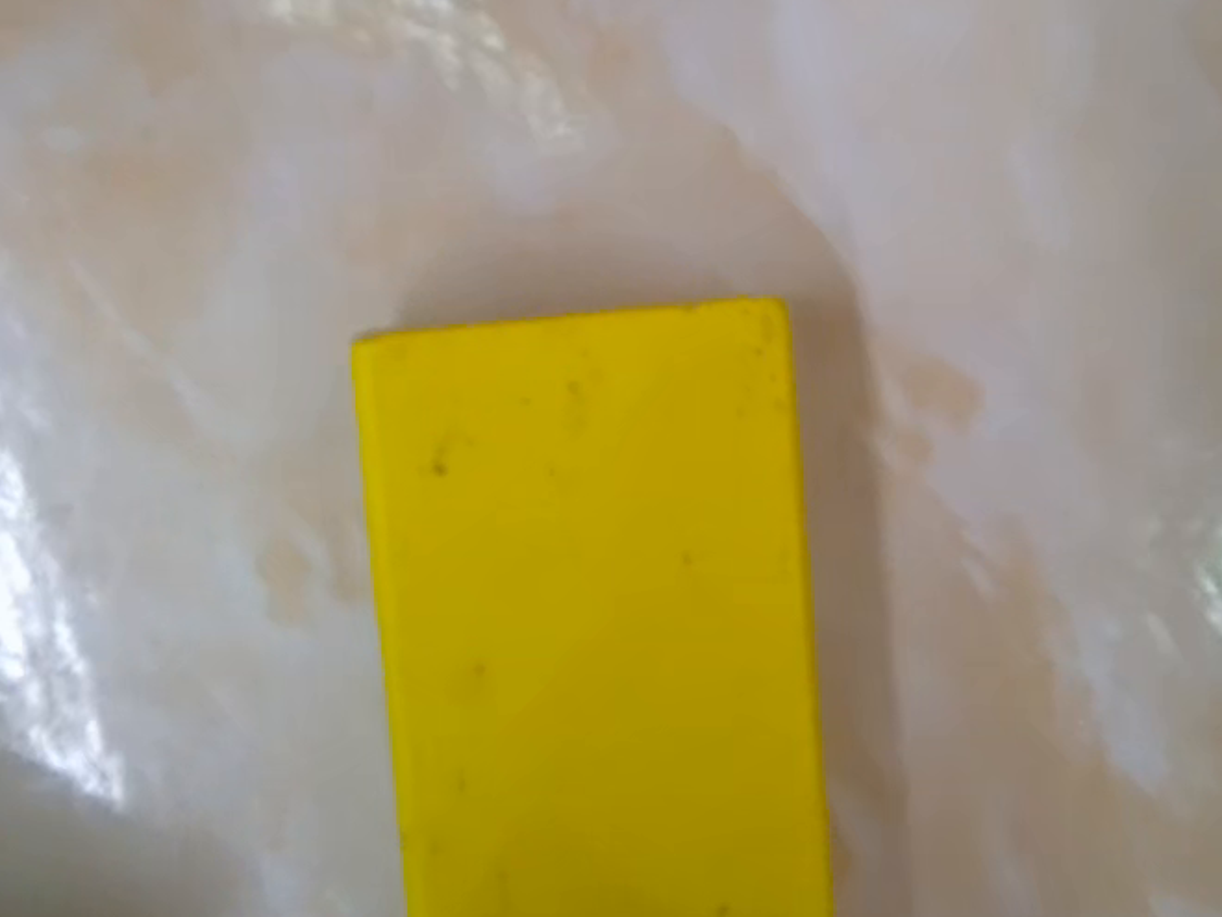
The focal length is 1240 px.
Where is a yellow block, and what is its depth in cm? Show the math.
Pixel: (584, 451)
Endpoints: (397, 794), (819, 752)
Apparent size = √((819 − 397)² + (794 − 752)²) = 424 px
Physical size ≈ 2.9 cm
Distance = focal length × physical size ÷ apparent size = 1240 × 2.9 ÷ 424 = 8.5 cm
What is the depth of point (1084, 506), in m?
0.104
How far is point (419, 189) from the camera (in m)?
0.099
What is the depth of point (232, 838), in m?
0.103
